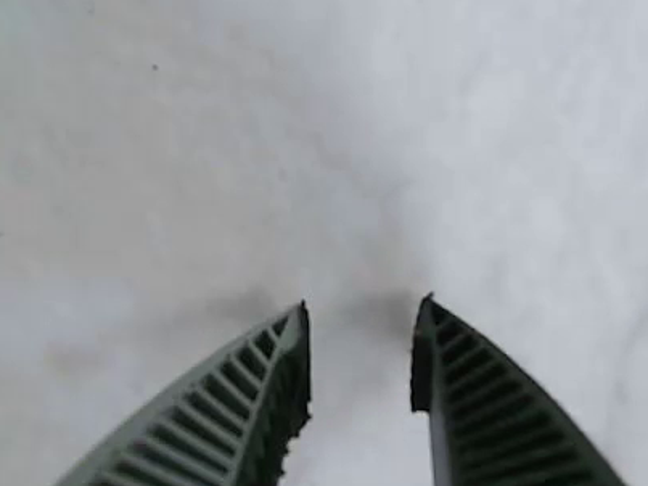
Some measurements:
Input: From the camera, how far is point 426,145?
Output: 0.124 m
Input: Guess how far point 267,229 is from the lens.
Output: 0.127 m
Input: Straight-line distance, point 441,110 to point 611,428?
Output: 0.066 m
